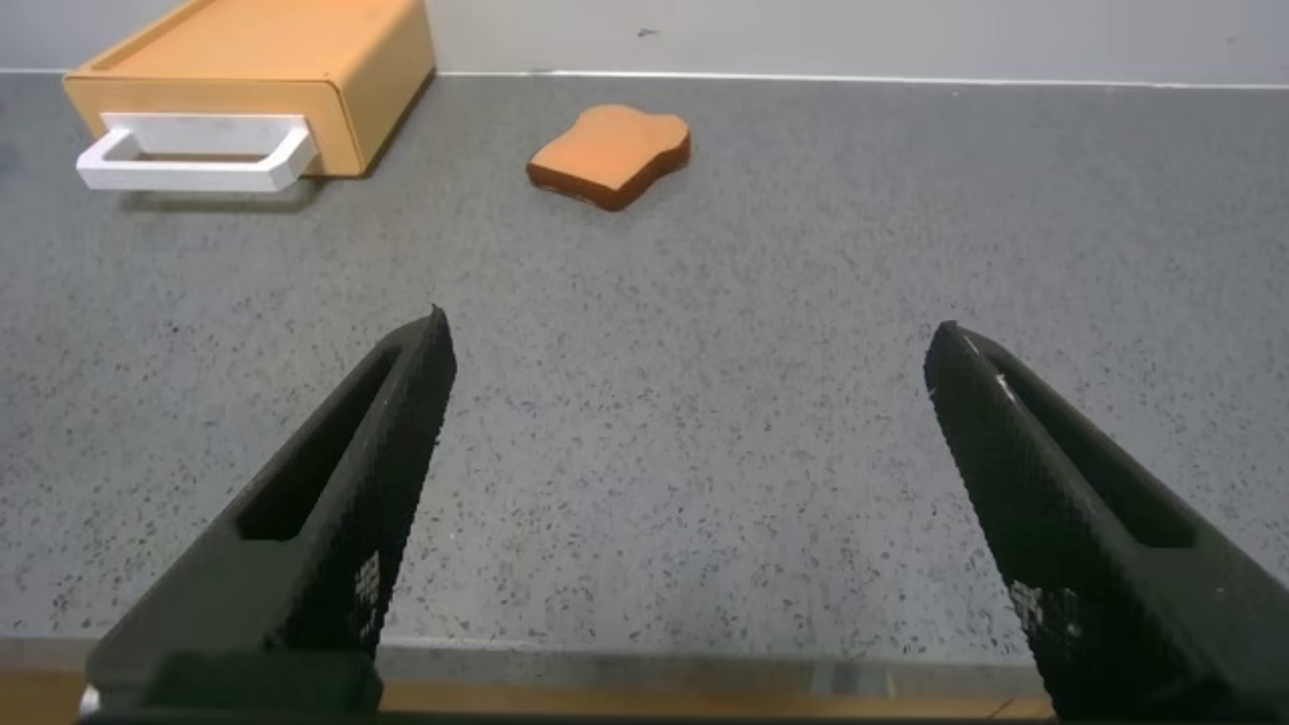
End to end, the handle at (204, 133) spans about 6.0in.
